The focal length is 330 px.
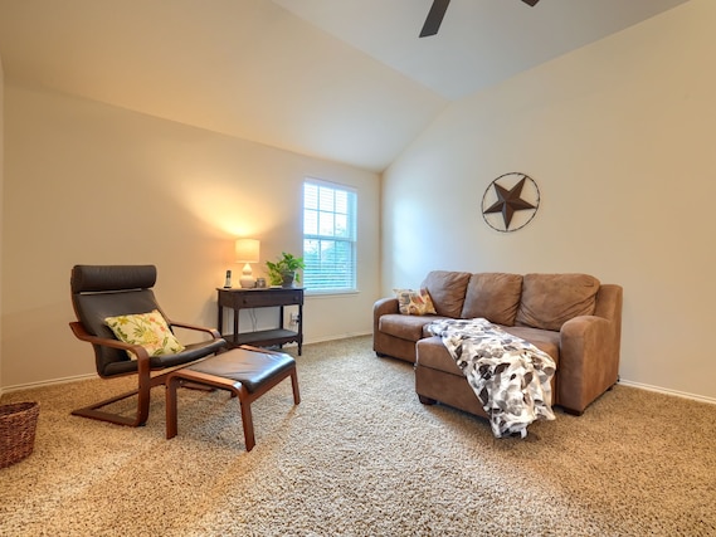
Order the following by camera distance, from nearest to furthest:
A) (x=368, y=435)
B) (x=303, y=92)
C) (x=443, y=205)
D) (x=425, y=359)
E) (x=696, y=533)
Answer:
(x=696, y=533) → (x=368, y=435) → (x=425, y=359) → (x=303, y=92) → (x=443, y=205)

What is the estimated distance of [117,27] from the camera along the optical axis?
243 centimetres

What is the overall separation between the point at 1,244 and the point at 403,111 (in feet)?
13.1

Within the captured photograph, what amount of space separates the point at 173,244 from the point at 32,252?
3.27ft

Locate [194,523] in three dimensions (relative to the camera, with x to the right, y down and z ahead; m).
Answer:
(-0.62, 0.97, 1.26)

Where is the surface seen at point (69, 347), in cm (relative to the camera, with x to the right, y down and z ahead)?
(-241, 66, 278)

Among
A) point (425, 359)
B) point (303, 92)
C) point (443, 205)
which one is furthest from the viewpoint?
point (443, 205)

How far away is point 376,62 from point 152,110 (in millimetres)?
2208

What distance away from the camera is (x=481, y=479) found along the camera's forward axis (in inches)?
59.8

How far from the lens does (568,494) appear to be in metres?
1.40

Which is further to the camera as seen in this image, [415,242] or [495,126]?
[415,242]

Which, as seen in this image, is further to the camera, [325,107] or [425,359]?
[325,107]

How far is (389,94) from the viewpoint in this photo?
12.2 ft

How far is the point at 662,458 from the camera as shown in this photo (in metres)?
1.66

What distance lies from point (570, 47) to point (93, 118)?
14.1ft

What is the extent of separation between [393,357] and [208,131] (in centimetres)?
310

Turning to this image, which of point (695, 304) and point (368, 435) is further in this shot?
point (695, 304)

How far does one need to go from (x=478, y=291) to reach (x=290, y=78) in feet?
9.29

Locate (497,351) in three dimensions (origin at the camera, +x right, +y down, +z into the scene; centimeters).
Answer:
(86, 51, 200)

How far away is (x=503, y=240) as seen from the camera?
3.57m

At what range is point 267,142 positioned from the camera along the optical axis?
3863mm

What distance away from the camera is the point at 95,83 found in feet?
8.99

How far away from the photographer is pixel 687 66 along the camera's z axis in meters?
2.49
